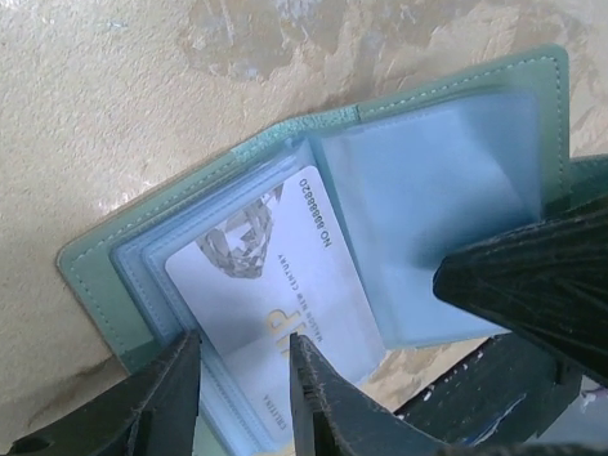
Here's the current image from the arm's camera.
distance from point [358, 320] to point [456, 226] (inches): 2
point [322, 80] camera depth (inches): 7
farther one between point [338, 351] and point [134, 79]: point [338, 351]
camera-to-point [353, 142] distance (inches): 6
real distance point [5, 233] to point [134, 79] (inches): 2
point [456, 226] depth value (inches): 7
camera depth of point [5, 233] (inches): 5
